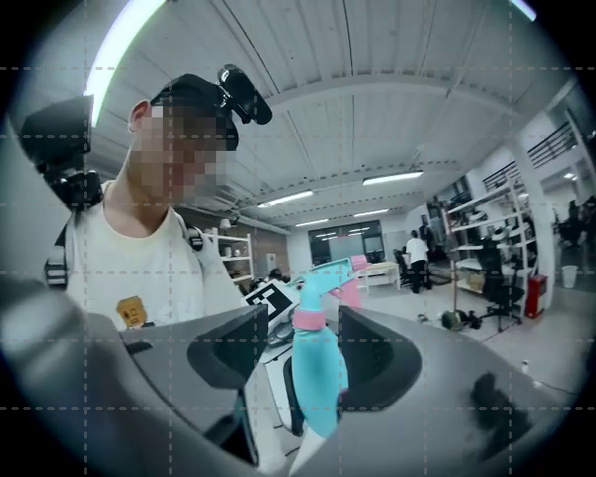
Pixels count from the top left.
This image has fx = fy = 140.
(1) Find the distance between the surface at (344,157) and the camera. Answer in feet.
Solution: 7.5 feet
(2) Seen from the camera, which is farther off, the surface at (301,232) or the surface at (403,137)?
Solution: the surface at (301,232)
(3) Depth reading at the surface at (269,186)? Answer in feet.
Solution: 10.0 feet
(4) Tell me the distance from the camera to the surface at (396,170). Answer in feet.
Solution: 8.4 feet
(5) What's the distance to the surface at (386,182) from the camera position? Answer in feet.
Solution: 10.6 feet
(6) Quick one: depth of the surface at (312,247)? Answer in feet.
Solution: 19.6 feet
